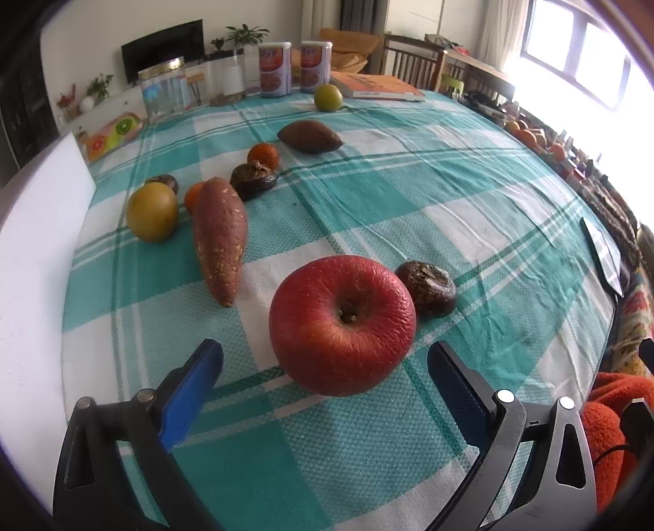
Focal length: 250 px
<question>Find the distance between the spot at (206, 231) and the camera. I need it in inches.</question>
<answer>5.8 inches from the camera.</answer>
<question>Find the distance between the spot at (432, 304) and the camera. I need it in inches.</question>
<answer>5.5 inches from the camera.</answer>
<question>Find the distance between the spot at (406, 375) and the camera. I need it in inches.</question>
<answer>5.2 inches from the camera.</answer>
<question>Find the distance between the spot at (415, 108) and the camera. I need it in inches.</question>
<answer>16.9 inches from the camera.</answer>
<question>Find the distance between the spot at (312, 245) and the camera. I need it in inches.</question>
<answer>7.4 inches from the camera.</answer>
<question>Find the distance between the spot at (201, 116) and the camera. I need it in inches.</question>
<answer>13.8 inches from the camera.</answer>
